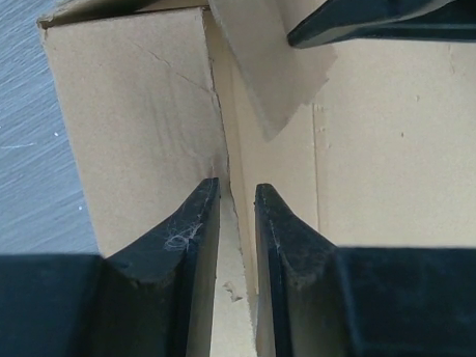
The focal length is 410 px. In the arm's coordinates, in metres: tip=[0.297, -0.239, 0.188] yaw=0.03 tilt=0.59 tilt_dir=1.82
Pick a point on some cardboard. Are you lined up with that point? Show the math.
Cardboard: pixel (428, 143)
Spot straight below the gripper: (268, 92)
Offset right in the picture ≈ 0.123 m
Offset up in the picture ≈ -0.035 m
Picture right, in the arm's axes = (cos(yaw), sin(yaw)) = (cos(0.03), sin(0.03)) = (1.000, 0.030)
Picture up, in the arm's axes = (-sin(yaw), cos(yaw)) = (-0.030, 1.000)
Move = offset right * picture right + offset up * picture up = 0.123 * (1.000, 0.030) + (-0.035) * (-0.030, 1.000) = (0.124, -0.031) m
New position = tip + move = (0.297, -0.239) + (0.124, -0.031) = (0.421, -0.270) m
Distance to move = sqrt(0.124^2 + (-0.031)^2) = 0.128 m
Lined up (within 0.02 m)? 0.128 >= 0.02, so no
